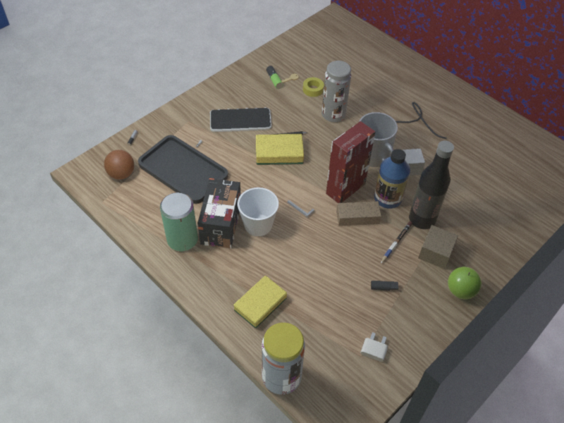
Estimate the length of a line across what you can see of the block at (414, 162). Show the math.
Real size ≈ 5.7 cm
Edges: (413, 149), (416, 174)
Size in pixels = √((416 − 413)² + (174 − 149)²) = 25 px
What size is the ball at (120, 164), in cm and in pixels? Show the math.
Real size ≈ 6.5 cm
Edges: (103, 164), (134, 164)
Size in pixels = 134 − 103 = 31 px
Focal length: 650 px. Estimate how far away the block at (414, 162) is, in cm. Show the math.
Distance = focal length × real size / size in pixels = 650 × 5.7 / 25 = 148.2 cm
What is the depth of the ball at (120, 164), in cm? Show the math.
Distance = focal length × real size / size in pixels = 650 × 6.5 / 31 = 136.3 cm
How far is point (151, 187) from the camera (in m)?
1.459
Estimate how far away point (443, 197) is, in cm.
133.2
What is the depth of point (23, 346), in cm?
214.9
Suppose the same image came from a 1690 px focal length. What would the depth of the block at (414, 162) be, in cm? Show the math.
Distance = focal length × real size / size in pixels = 1690 × 5.7 / 25 = 385.3 cm
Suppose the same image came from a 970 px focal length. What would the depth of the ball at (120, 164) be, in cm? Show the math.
Distance = focal length × real size / size in pixels = 970 × 6.5 / 31 = 203.4 cm
